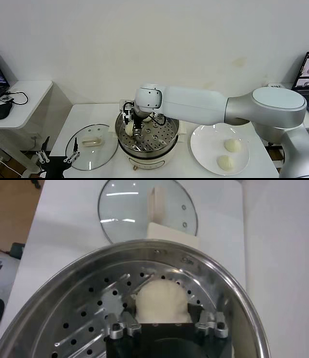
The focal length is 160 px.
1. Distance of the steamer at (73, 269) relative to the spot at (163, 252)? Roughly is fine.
12 centimetres
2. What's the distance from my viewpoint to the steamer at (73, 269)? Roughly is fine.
16 centimetres
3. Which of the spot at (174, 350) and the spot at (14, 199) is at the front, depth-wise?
the spot at (174, 350)
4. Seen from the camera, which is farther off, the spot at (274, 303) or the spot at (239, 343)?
the spot at (274, 303)
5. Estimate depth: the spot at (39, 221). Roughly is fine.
36 centimetres
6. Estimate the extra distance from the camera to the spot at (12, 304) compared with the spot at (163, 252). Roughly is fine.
9 centimetres
